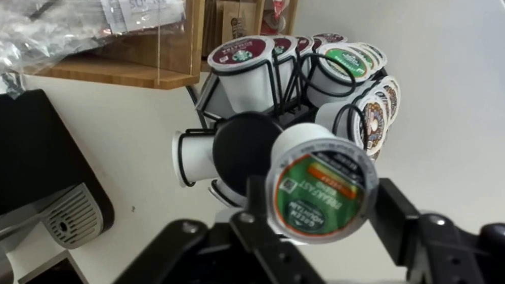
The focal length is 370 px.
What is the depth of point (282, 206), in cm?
16.4
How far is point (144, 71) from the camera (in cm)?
34.2
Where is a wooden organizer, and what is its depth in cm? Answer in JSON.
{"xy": [167, 77], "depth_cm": 33.5}
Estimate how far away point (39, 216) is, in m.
0.875
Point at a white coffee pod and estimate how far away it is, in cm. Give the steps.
Pixel: (319, 188)
Opposite edges: (310, 244), (331, 133)
Apparent span = sqrt((331 - 310)^2 + (244 - 133)^2) = 113 px
Physical span: about 5.1 cm
Depth = focal length * physical span / apparent span = 370 * 5.1 / 113 = 16.7 cm
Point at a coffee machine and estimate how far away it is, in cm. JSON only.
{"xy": [0, 151], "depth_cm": 67.1}
